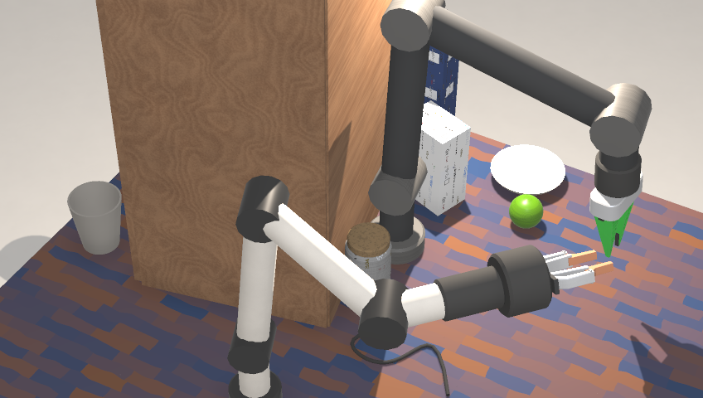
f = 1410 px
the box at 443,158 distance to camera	2.28 metres.
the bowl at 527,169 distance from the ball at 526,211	0.16 metres.
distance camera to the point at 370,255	2.12 metres.
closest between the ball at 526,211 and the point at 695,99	The ball at 526,211.
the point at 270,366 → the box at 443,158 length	0.45 metres.
